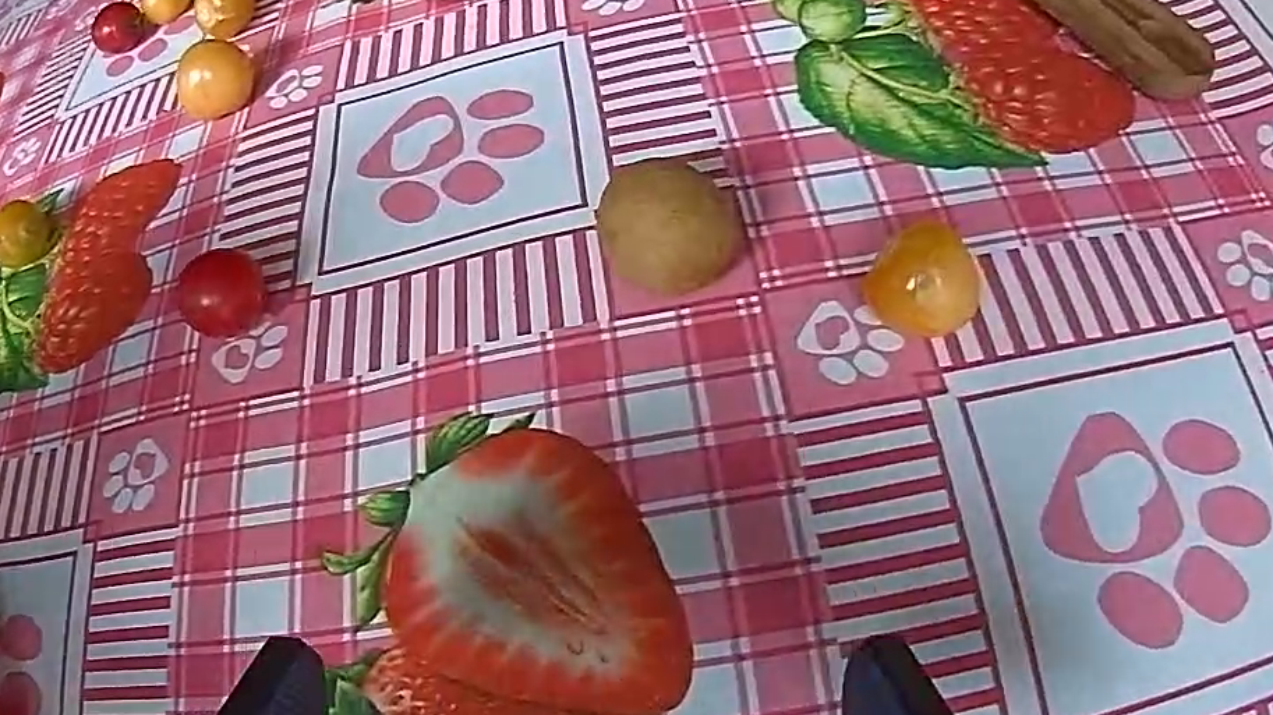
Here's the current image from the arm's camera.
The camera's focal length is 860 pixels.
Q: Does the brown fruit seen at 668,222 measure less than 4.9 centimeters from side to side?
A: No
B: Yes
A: B: Yes
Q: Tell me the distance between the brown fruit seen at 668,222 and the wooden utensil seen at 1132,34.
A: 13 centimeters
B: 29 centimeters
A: A: 13 centimeters
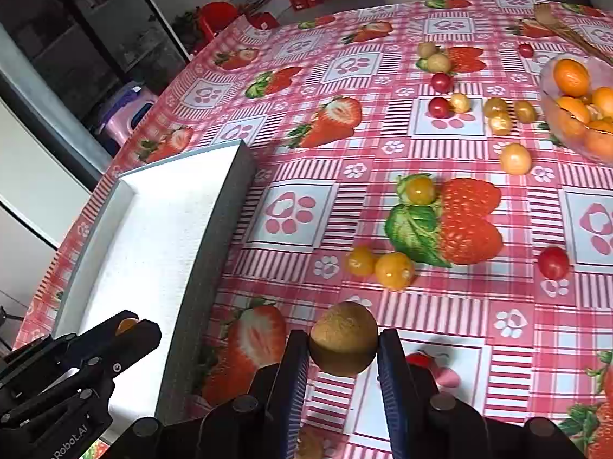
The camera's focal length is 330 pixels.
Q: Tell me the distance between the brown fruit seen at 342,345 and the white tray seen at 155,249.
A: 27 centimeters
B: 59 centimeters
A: A: 27 centimeters
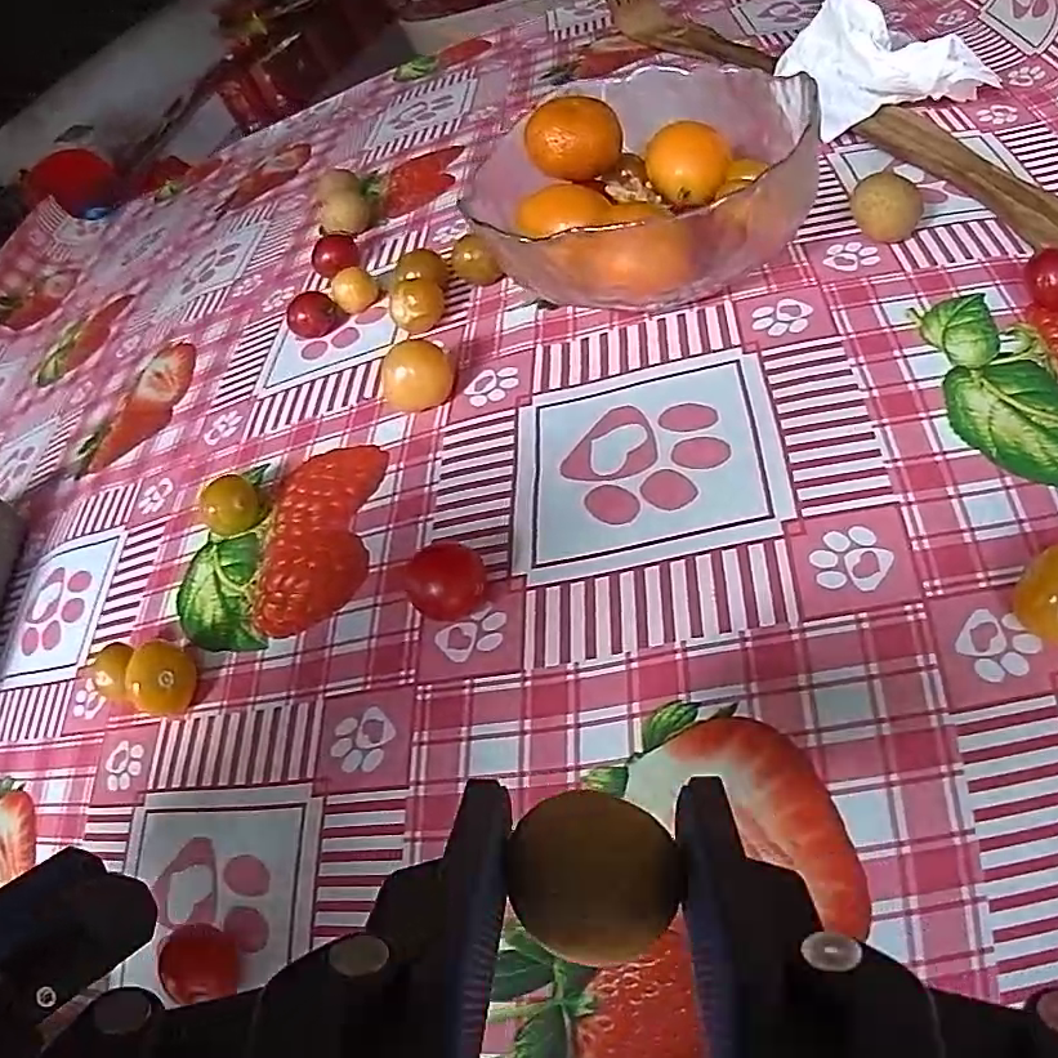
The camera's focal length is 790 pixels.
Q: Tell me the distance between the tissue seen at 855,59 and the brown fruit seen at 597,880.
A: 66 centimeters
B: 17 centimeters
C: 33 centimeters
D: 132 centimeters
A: C: 33 centimeters
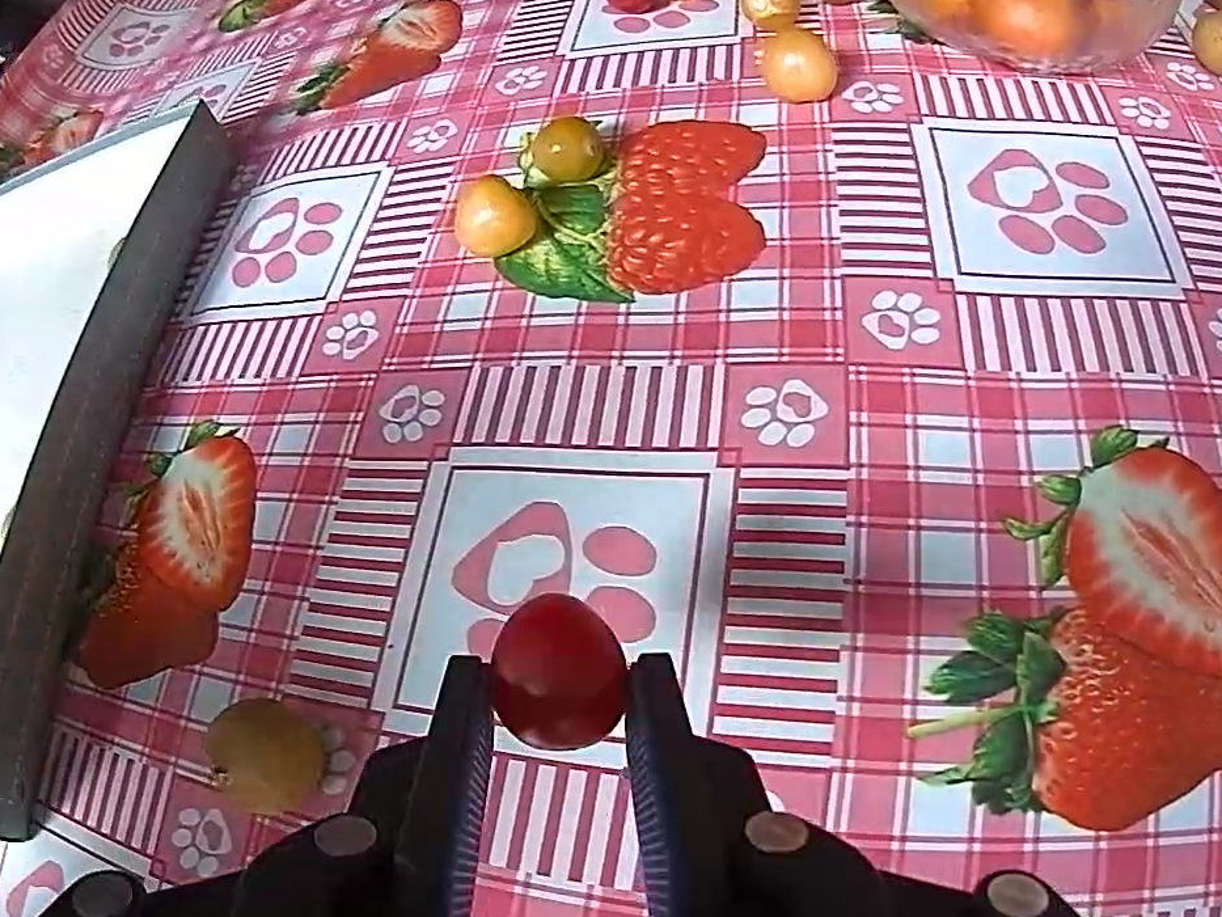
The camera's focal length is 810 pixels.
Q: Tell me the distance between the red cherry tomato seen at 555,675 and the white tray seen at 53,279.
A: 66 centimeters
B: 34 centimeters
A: B: 34 centimeters
